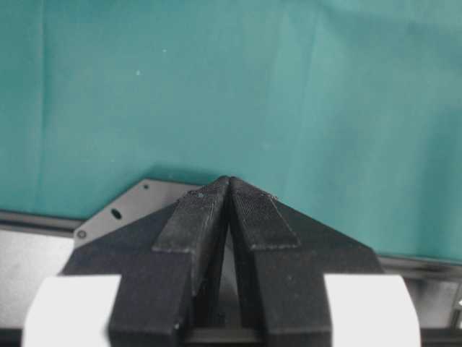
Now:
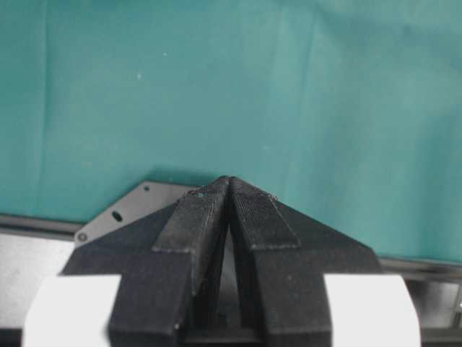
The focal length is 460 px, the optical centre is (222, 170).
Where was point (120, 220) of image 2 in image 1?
[119, 217]
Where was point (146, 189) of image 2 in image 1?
[146, 187]
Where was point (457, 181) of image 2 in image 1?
[459, 182]
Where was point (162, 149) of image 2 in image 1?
[161, 147]
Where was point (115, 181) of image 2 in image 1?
[114, 178]
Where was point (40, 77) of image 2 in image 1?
[39, 74]
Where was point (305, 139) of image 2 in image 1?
[306, 138]
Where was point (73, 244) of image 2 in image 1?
[72, 241]
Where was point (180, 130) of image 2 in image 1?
[179, 128]
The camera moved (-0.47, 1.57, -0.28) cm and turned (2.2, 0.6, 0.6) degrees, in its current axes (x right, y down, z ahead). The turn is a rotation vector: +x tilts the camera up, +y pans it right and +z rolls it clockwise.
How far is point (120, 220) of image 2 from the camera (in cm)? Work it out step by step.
In image 1: (119, 217)
Lens distortion: small
With the camera's turn undone = (119, 217) rotated by (-2.2, -0.6, -0.6) degrees = (114, 236)
Parallax in y = 236 − 220 = 16 px
Pixels from centre = 236 − 170 = 66 px
Depth = (focal length × move down − pixels from centre × move ahead) / parallax = (460 × 1.57 − 66 × (-0.28)) / 16 = (722.2 − (-18.48)) / 16 = 740.68 / 16 = 46.3 cm
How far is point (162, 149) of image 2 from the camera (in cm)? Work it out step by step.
In image 1: (161, 147)
Lens distortion: small
With the camera's turn undone = (161, 147) rotated by (-2.2, -0.6, -0.6) degrees = (156, 165)
Parallax in y = 165 − 149 = 16 px
Pixels from centre = 165 − 170 = -5 px
Depth = (focal length × move down − pixels from centre × move ahead) / parallax = (460 × 1.57 − (-5) × (-0.28)) / 16 = (722.2 − 1.4) / 16 = 720.8 / 16 = 45.0 cm
